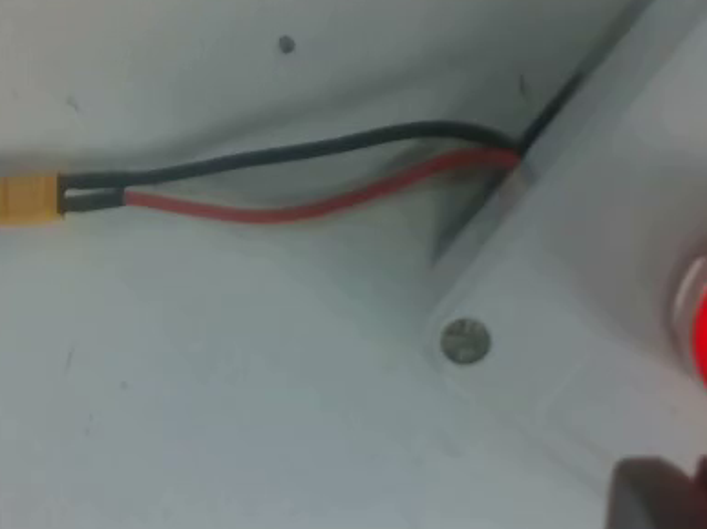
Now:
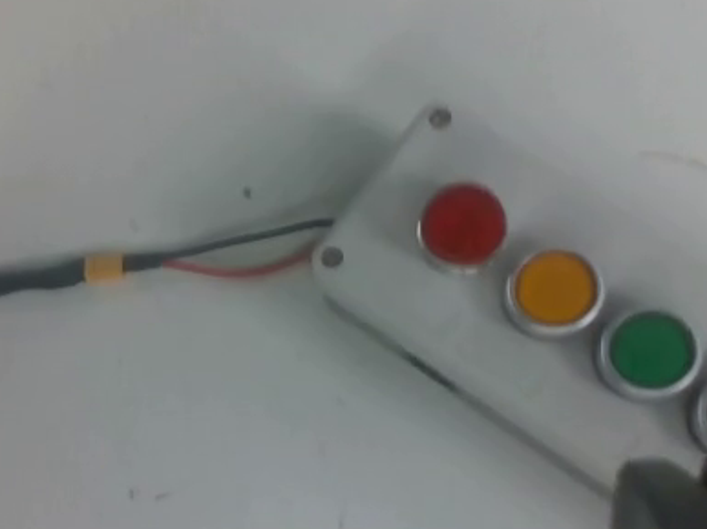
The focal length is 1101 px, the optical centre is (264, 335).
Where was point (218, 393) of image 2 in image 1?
[243, 425]
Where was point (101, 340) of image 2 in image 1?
[35, 324]
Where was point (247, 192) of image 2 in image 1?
[289, 44]
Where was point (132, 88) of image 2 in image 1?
out of view
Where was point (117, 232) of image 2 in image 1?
[46, 125]
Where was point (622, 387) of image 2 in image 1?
out of view
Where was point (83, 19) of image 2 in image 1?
out of view
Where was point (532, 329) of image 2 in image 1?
out of view
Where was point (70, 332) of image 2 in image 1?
out of view
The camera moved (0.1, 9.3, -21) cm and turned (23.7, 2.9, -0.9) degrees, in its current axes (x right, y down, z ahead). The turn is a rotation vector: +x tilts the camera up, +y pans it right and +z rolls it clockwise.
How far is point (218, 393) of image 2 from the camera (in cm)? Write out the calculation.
Same point in image 1: (243, 425)
Lens distortion: small
With the camera's turn undone = (243, 425) rotated by (-23.7, -2.9, 0.9) degrees = (174, 930)
Disparity in y = 930 − 393 = 537 px
Pixels from centre = 930 − 335 = 595 px
Depth = (focal length × move down − pixels from centre × move ahead) / disparity = (1101 × 9.3 − 595 × (-21)) / 537 = (10239.3 − (-12495)) / 537 = 22734.3 / 537 = 42.3 cm
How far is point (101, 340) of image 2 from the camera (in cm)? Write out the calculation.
Same point in image 1: (35, 324)
Lens distortion: small
With the camera's turn undone = (35, 324) rotated by (-23.7, -2.9, 0.9) degrees = (-51, 804)
Disparity in y = 804 − 340 = 464 px
Pixels from centre = 804 − 335 = 469 px
Depth = (focal length × move down − pixels from centre × move ahead) / disparity = (1101 × 9.3 − 469 × (-21)) / 464 = (10239.3 − (-9849)) / 464 = 20088.3 / 464 = 43.3 cm
